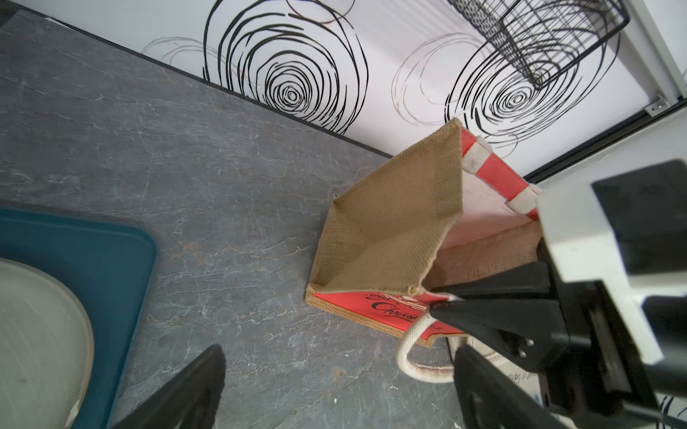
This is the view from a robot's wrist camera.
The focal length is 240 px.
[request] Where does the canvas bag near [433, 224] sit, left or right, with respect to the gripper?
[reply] right
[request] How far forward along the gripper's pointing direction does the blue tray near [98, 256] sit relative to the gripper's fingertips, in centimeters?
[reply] 15.1 centimeters
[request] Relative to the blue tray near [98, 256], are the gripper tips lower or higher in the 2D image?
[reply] lower
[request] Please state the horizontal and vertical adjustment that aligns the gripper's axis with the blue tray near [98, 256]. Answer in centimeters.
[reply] 26.2 centimeters left, 6.5 centimeters down
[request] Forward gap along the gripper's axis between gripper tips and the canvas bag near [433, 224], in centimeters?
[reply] 11.5 centimeters
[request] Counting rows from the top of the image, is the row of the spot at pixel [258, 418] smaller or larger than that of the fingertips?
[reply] larger
